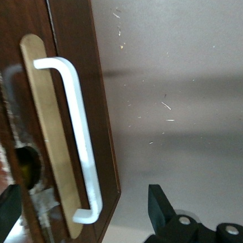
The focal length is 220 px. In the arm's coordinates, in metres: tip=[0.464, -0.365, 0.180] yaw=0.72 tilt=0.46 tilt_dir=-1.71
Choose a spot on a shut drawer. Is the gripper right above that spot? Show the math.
Shut drawer: pixel (69, 41)
Spot straight below the gripper: (135, 107)
Gap right in the image ≈ -0.061 m
Gap up in the image ≈ 0.102 m
Image right, in the arm's axes = (cos(yaw), sin(yaw)) = (cos(0.72), sin(0.72)) = (0.752, 0.659)
Image up, in the arm's axes = (-sin(yaw), cos(yaw)) = (-0.659, 0.752)
Move = gap right × image right + gap up × image up = -0.061 × (0.752, 0.659) + 0.102 × (-0.659, 0.752) = (-0.113, 0.037) m
Target = tip + move = (0.464, -0.365) + (-0.113, 0.037) = (0.351, -0.328) m
Length of the move = √((-0.113)² + 0.037²) = 0.119 m
Lined up (within 0.02 m)? 0.119 ≥ 0.02, so no
